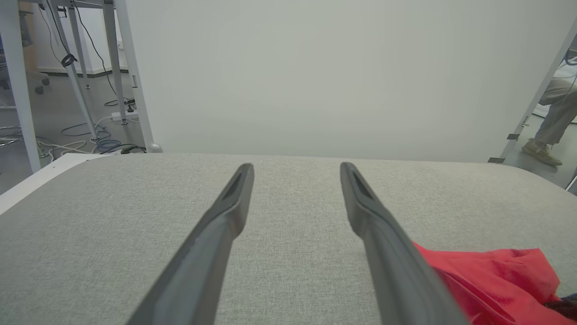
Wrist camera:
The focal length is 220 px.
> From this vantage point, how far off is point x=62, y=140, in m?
1.212
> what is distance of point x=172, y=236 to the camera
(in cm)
26.2
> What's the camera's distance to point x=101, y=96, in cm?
185.0
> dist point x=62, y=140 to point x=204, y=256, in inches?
67.7
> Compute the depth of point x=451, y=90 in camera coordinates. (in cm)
63.3
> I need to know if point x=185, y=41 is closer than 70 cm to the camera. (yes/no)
Yes.
